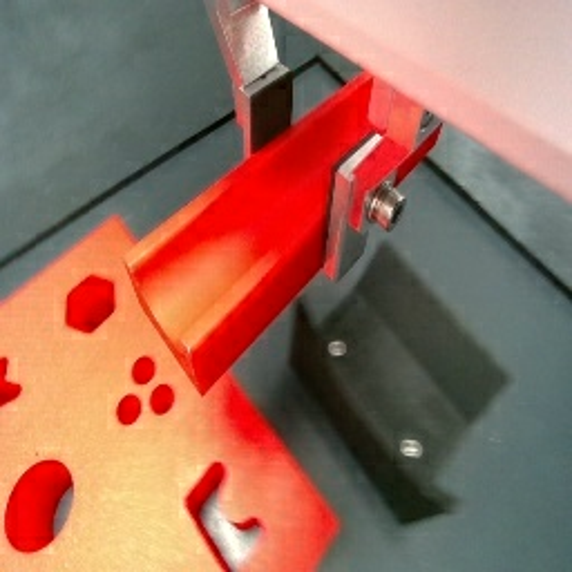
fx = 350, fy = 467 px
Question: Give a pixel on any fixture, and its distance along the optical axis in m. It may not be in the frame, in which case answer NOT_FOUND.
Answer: 398,403, 0.264 meters

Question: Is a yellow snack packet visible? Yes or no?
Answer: no

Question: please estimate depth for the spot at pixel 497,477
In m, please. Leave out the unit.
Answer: 0.253

